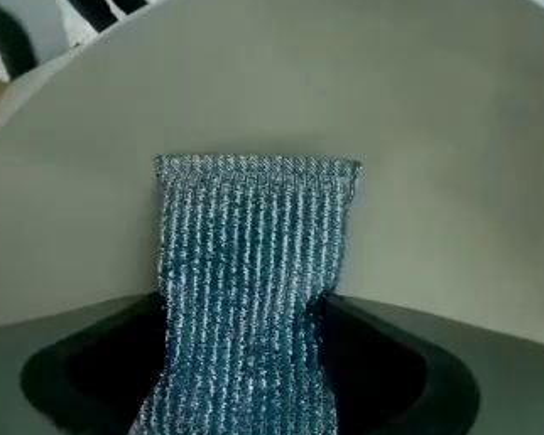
What's the depth to the point at x=228, y=302?

100 mm

distance from the blue scrubber at x=250, y=253 to the point at x=269, y=128?

53 mm

I want to know how far the point at x=315, y=177 is from the point at x=267, y=388.

87 mm

What depth does the camera see the blue scrubber at x=250, y=253 at?

101 mm

At what distance from the camera does the point at x=355, y=125 appear?

108 mm

From this vantage point, how far off is the point at x=281, y=167?

104 mm

Can you tell how far the point at x=267, y=388 is from the camera?

95 mm

Report the depth value at the point at x=269, y=128.

105 mm

